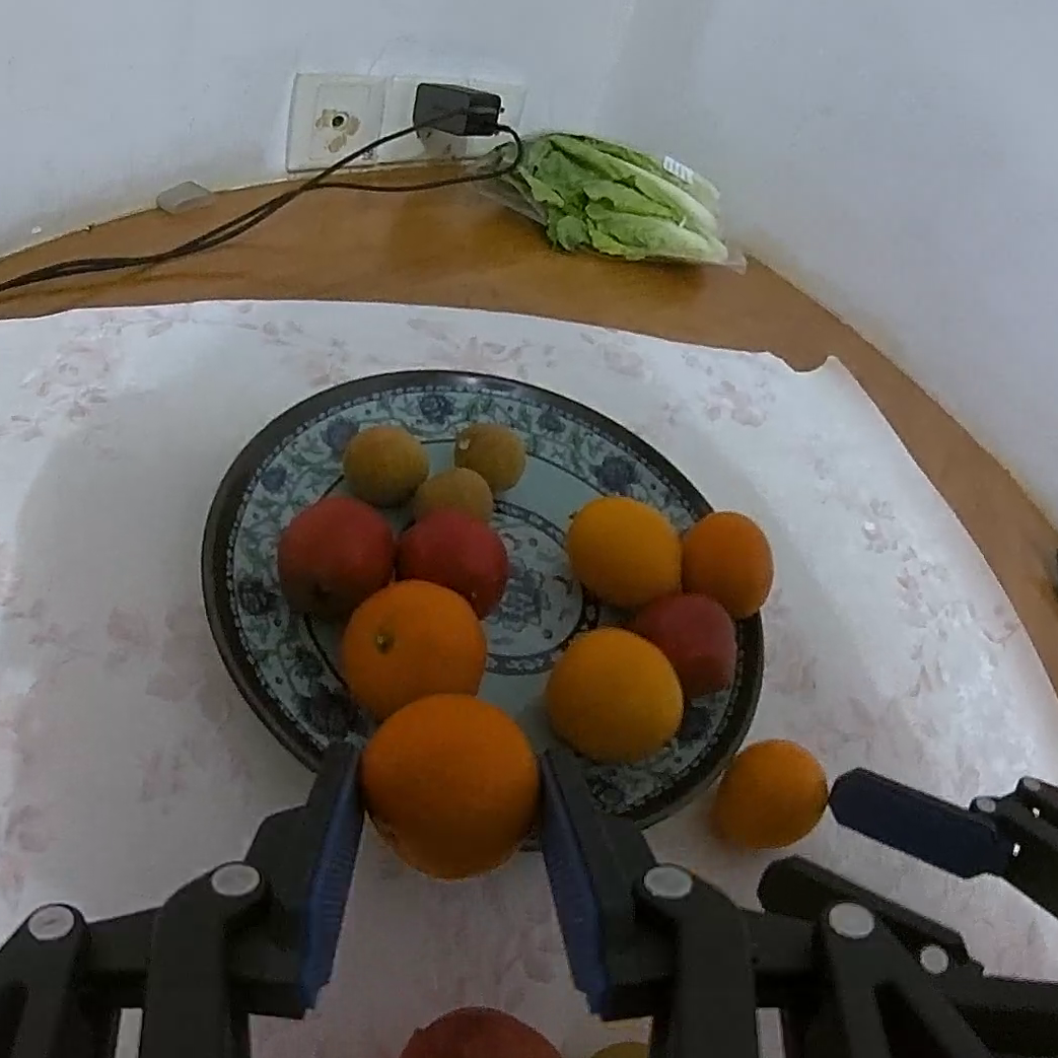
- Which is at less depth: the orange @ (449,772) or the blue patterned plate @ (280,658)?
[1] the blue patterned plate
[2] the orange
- 2
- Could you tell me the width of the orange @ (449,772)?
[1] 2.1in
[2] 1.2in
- 2
